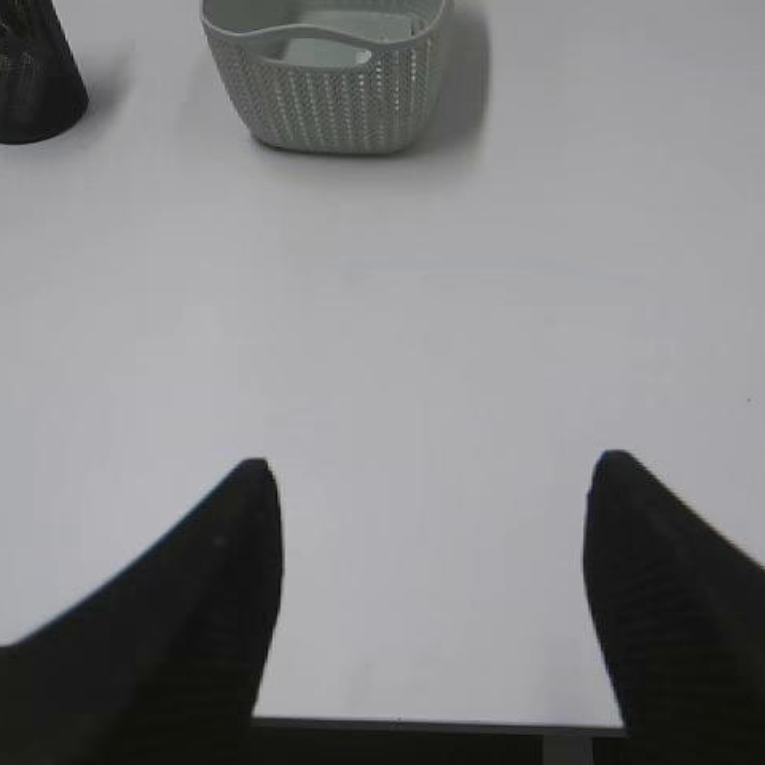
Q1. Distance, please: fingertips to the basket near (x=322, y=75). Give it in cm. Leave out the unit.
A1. 39.2

